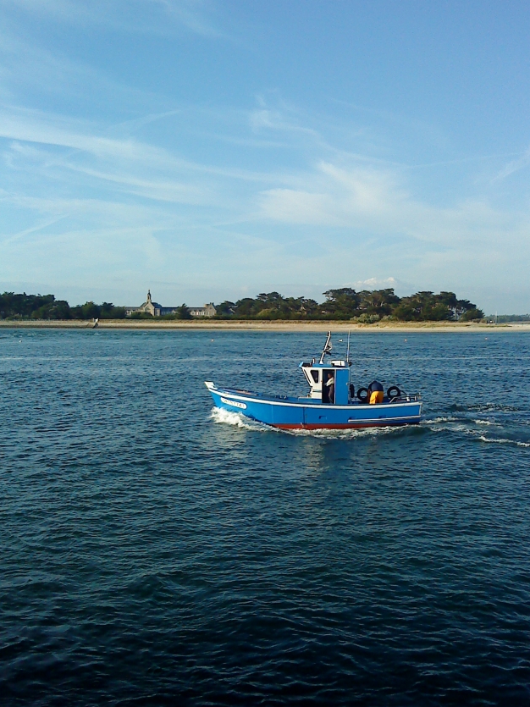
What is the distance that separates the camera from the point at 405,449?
124 ft

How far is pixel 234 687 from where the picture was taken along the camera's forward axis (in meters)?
13.9

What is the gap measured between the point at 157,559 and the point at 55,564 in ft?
11.8

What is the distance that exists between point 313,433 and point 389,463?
925cm

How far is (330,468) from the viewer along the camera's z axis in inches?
1316

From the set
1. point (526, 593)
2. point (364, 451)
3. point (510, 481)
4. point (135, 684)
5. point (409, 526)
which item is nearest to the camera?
point (135, 684)

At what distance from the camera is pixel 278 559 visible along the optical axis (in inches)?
822

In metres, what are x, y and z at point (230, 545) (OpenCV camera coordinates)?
(-1.30, 7.32, 21.87)

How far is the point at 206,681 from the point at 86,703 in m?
2.81

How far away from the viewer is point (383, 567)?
20178mm

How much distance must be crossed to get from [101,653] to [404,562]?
10708 millimetres

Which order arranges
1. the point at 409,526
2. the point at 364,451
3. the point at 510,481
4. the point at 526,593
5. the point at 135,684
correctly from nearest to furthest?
the point at 135,684
the point at 526,593
the point at 409,526
the point at 510,481
the point at 364,451

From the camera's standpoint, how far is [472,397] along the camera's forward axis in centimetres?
5847

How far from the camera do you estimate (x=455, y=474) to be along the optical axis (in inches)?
1255

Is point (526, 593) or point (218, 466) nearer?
point (526, 593)

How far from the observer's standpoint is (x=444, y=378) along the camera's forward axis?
73.5 m

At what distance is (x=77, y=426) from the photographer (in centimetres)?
4381

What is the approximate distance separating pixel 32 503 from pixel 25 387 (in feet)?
138

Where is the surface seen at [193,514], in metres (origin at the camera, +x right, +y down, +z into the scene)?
(-3.11, 7.04, 25.16)

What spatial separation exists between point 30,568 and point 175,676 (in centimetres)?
844

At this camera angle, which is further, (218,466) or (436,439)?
(436,439)

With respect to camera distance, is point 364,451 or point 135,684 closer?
point 135,684

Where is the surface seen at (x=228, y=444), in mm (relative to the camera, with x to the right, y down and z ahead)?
(-2466, 6128, 38765)
